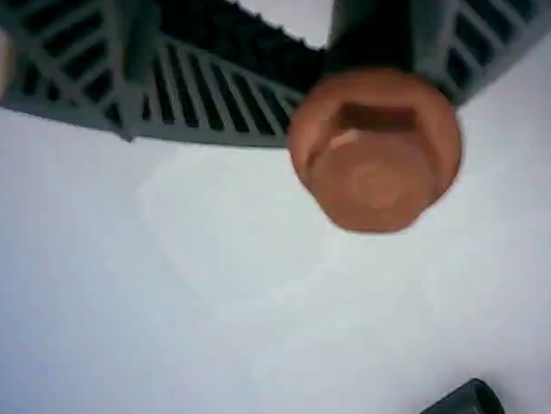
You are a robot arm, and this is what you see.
[request] In this image, is the surface at 342,335 over 30 centimeters away from the camera?
A: No B: Yes
[reply] A
[request] At what distance from the camera does the surface at 521,136 appear?
A: 69 centimeters B: 13 centimeters C: 40 centimeters D: 23 centimeters
[reply] D
[request] Is the surface at 236,219 at less than 28 centimeters from the camera?
A: No B: Yes
[reply] B
[request] So how far away from us is the surface at 110,184 in this picture?
A: 20 centimeters B: 13 centimeters
[reply] A
[request] So how far away from us is the surface at 257,180 in this picture?
A: 21 centimeters B: 10 centimeters C: 15 centimeters D: 7 centimeters
[reply] A
[request] how far away is the surface at 182,195 from the camera in this shot
A: 32 centimeters B: 20 centimeters
[reply] B
[request] What's the z-distance of the surface at 527,312 from the camera?
A: 41 centimeters B: 21 centimeters
[reply] B
